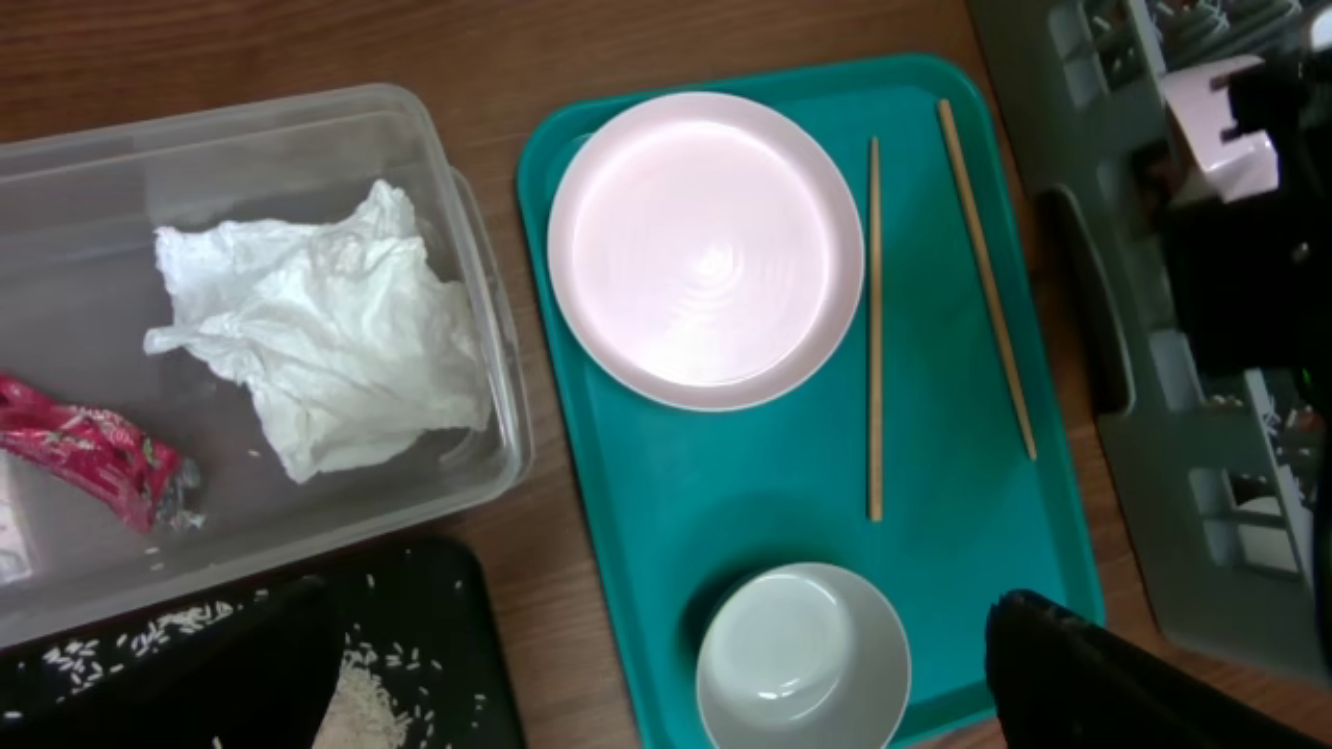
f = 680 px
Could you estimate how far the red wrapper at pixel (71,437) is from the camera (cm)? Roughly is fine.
It's 32 centimetres away.
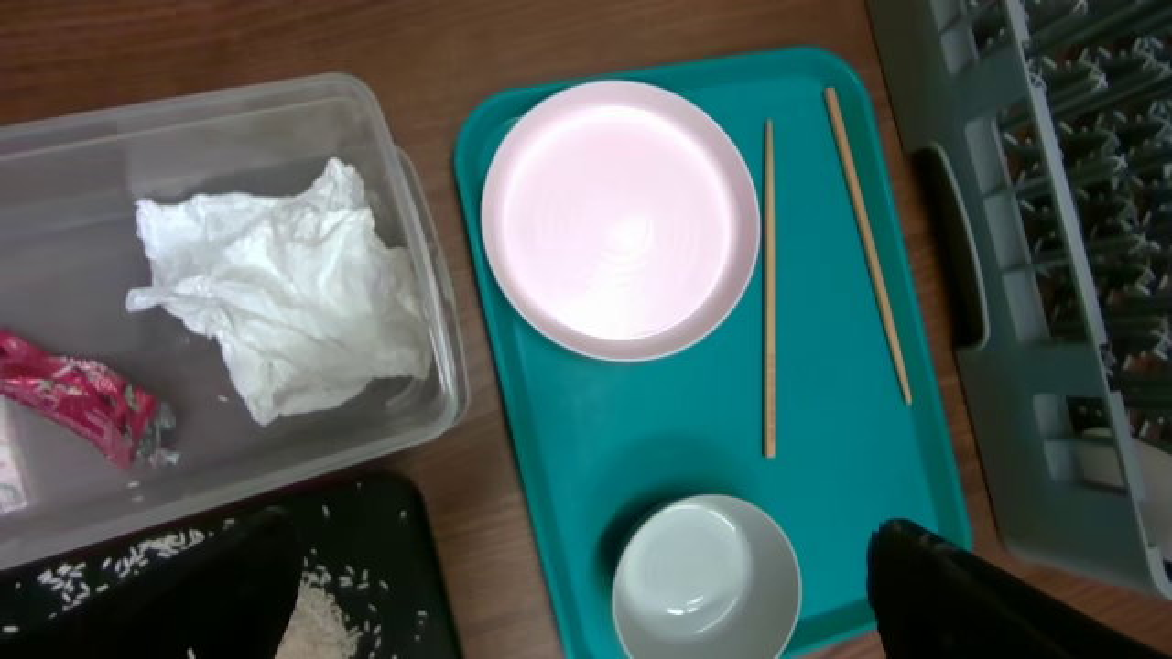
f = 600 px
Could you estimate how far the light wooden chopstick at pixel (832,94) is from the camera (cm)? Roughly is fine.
It's 44 centimetres away.
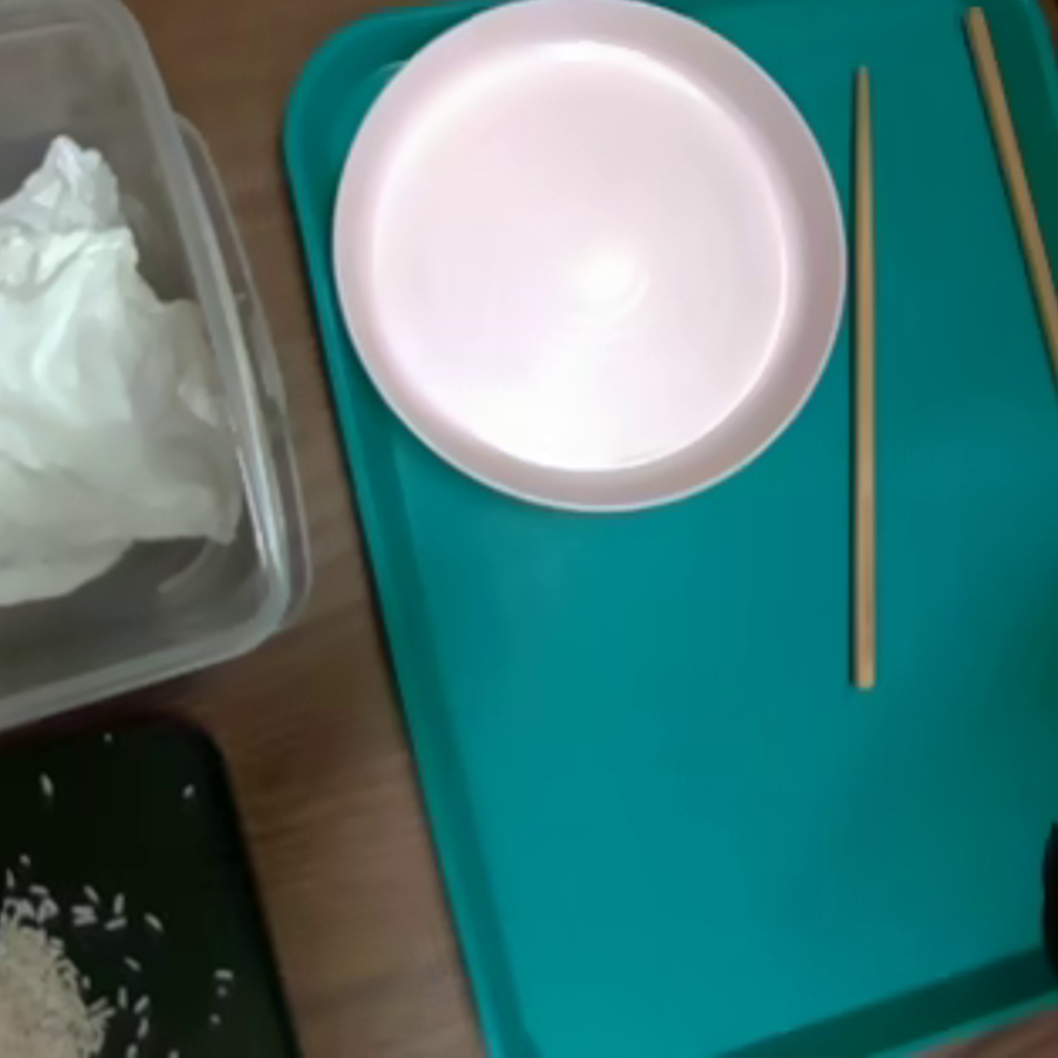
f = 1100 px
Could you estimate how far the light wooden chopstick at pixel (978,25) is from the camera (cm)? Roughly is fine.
It's 44 centimetres away.
